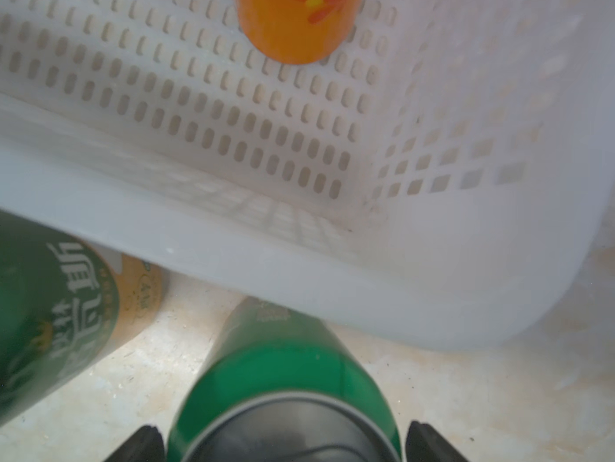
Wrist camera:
<question>By how much, and which way, is the green can at pixel x=280, y=369 off to the side of the gripper? Roughly is fine.</question>
<answer>left: 2 millimeters</answer>
